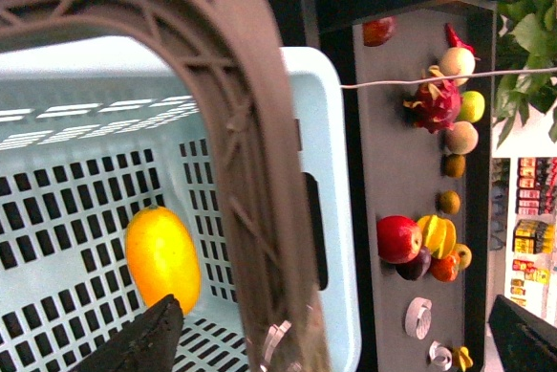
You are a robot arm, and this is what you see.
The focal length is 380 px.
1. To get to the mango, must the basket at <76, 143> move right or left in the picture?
right
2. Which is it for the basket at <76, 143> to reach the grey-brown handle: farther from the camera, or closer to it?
closer
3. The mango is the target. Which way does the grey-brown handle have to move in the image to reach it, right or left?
left
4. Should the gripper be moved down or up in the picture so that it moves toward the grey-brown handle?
up
